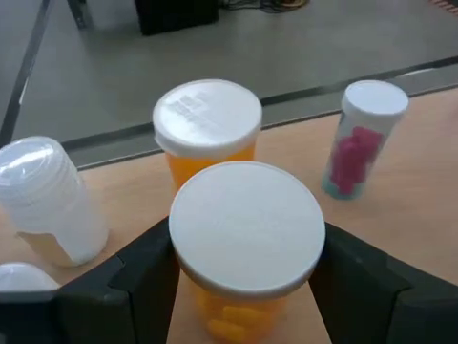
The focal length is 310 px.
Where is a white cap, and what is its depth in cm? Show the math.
Position in the image: (247, 239)
Opposite edges: (170, 230), (324, 230)
Span in pixels = 324 − 170 = 154 px
Actual span ≈ 4.4 cm
Distance from the camera = focal length × actual span ÷ span in pixels = 310 × 4.4 ÷ 154 = 8.9 cm
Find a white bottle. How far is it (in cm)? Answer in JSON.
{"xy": [38, 196], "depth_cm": 12.0}
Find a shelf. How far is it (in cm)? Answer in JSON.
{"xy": [440, 210], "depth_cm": 16.7}
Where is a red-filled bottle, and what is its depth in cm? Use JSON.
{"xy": [361, 142], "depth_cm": 14.2}
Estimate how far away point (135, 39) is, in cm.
224.1
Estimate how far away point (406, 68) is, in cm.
178.6
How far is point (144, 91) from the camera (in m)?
1.815
